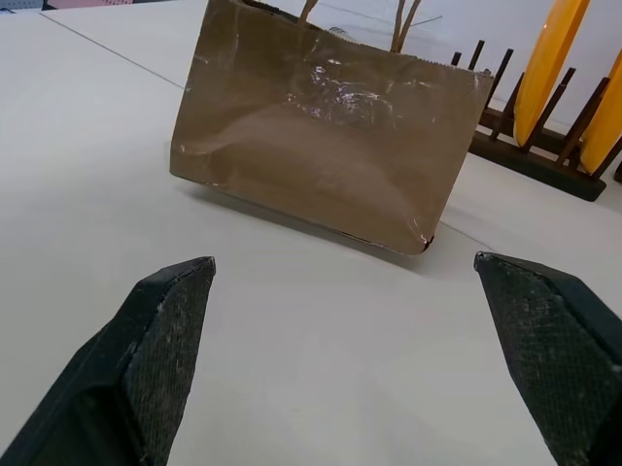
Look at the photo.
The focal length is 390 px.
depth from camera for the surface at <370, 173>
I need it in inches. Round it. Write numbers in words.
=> Ten inches
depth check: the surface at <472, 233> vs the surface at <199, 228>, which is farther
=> The surface at <472, 233>
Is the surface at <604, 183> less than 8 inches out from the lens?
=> No
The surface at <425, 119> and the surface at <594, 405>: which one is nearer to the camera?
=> The surface at <594, 405>
